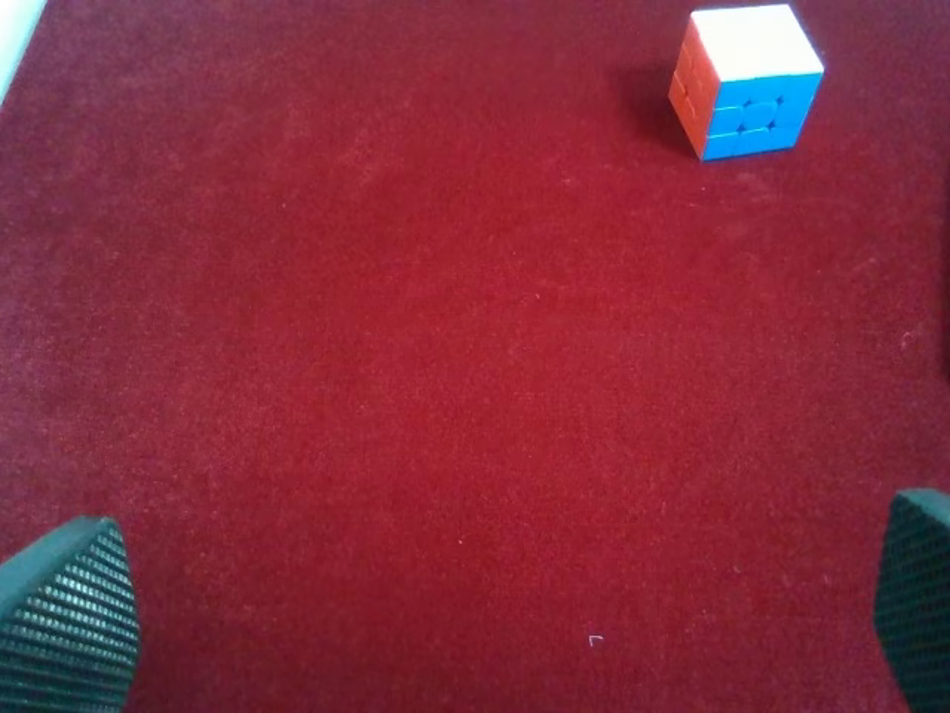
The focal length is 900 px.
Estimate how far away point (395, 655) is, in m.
0.352
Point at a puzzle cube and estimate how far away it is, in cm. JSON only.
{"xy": [747, 77], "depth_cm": 45.6}
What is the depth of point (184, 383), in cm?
41.6
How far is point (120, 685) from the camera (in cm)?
11.5
